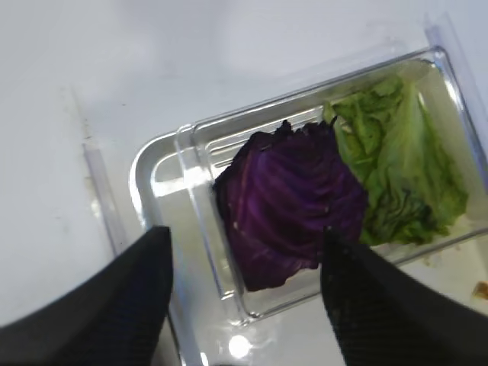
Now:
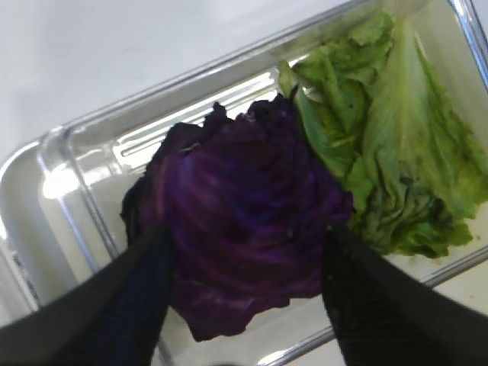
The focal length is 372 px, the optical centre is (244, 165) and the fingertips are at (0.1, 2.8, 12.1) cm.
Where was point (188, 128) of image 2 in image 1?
[264, 135]
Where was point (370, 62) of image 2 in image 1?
[385, 108]
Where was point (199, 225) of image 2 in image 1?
[266, 198]
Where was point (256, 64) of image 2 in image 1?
[308, 102]
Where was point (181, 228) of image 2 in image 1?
[253, 199]
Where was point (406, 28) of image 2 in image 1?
[412, 88]
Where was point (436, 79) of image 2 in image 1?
[431, 123]
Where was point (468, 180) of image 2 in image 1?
[451, 199]
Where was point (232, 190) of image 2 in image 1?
[291, 177]
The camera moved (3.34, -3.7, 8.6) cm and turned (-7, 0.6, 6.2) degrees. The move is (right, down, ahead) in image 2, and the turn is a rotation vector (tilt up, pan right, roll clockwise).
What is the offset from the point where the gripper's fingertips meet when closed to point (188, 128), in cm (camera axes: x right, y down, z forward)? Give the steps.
Match in image 1: (264, 135)
Lens distortion: small
Without the rotation = (264, 135) rotated by (7, -0.6, -6.2) degrees = (255, 87)
Disparity in x = 255 - 188 = 67 px
Pixels from centre = 255 - 244 = 11 px
Depth = (focal length * move right - pixels from centre * move ahead) / disparity = (372 * 3.34 - 11 * 8.6) / 67 = (1242.48 - 94.6) / 67 = 1147.88 / 67 = 17.1 cm
Right of the camera = (x - centre x) * depth / focal length = (188 - 244) * 17.1 / 372 = -2.6 cm
Down from the camera = (y - centre y) * depth / focal length = (128 - 165) * 17.1 / 372 = -1.7 cm
Offset = (right, down, depth) - fingertips = (-2.6, -1.7, 17.1) - (0.1, 2.8, 12.1) = (-2.7, -4.5, 5.0) cm
Would closing now pinch that exact spot? no
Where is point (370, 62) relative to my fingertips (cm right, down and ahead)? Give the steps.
Match in image 1: (385, 108)
Lens distortion: small
Without the rotation = (385, 108) rotated by (7, -0.6, -6.2) degrees = (375, 45)
Disparity in y = 45 - 62 = -17 px
Pixels from centre = 45 - 165 = -120 px
Depth = (focal length * move down - pixels from centre * move ahead) / disparity = (372 * (-3.7) - (-120) * 8.6) / (-17) = (-1376.4 - (-1032)) / (-17) = -344.4 / (-17) = 20.3 cm
Right of the camera = (x - centre x) * depth / focal length = (370 - 244) * 20.3 / 372 = 6.9 cm
Down from the camera = (y - centre y) * depth / focal length = (62 - 165) * 20.3 / 372 = -5.6 cm
Offset = (right, down, depth) - fingertips = (6.9, -5.6, 20.3) - (0.1, 2.8, 12.1) = (6.8, -8.4, 8.2) cm
Would closing now pinch that exact spot? no
